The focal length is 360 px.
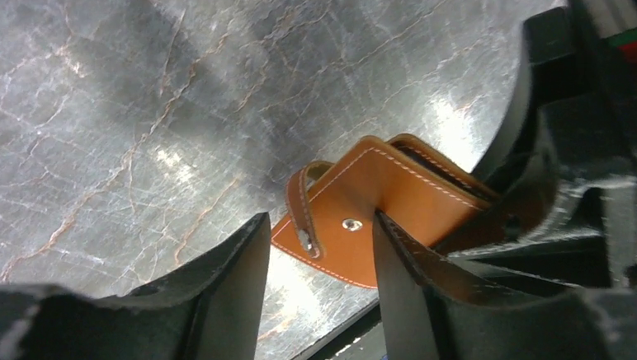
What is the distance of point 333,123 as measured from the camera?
19.5cm

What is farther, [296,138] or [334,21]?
[296,138]

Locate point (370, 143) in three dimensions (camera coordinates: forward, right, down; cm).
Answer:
(11.7, 1.7, -1.2)

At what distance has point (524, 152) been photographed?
0.361 feet

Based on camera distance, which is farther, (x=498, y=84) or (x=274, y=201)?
(x=498, y=84)

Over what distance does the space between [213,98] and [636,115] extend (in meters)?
0.15

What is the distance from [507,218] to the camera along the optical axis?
110 millimetres

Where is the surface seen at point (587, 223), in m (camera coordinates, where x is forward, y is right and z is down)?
(0.092, 0.071, 0.012)

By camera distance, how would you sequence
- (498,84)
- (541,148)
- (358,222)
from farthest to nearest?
(498,84) → (358,222) → (541,148)

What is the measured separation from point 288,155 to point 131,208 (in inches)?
3.21

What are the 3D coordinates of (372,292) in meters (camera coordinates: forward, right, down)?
(0.294, 0.044, 0.093)

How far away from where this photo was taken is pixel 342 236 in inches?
6.49

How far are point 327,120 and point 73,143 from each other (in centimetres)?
11.7

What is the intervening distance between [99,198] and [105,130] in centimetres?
3.5

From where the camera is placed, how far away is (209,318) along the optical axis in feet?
0.25

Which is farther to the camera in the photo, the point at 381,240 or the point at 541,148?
the point at 381,240

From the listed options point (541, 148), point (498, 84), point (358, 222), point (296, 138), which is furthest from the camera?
point (498, 84)

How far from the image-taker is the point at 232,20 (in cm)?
14.9

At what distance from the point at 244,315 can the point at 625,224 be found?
0.331 feet

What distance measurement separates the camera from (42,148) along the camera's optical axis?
14.6cm

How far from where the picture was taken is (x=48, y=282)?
0.581ft

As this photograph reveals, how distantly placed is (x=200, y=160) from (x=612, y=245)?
16.0 centimetres

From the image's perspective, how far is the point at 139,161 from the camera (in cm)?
16.4
